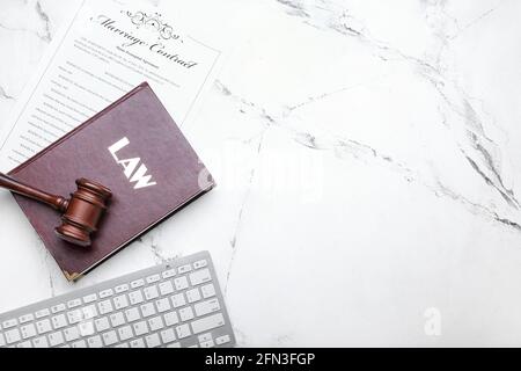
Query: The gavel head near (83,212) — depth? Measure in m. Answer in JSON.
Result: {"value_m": 1.131}
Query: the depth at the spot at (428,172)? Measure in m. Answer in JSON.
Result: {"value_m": 1.193}
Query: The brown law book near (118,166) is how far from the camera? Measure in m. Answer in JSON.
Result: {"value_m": 1.169}
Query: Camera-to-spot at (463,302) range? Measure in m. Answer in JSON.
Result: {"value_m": 1.185}
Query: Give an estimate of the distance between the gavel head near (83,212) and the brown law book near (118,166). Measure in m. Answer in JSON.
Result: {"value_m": 0.075}
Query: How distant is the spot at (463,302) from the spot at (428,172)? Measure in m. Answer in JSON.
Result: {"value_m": 0.165}
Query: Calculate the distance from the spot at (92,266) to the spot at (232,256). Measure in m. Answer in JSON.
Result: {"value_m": 0.169}
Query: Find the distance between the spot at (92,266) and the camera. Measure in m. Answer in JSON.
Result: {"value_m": 1.156}
